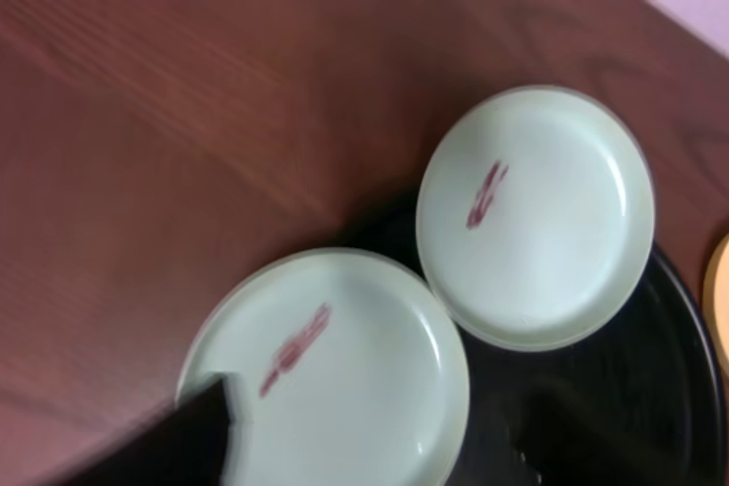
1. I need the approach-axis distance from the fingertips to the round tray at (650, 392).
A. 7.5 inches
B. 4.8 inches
A
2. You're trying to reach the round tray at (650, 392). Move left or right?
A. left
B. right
B
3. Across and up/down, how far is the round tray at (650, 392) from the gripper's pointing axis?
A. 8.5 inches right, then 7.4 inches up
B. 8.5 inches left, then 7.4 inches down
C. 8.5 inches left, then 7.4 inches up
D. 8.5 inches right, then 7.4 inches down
D
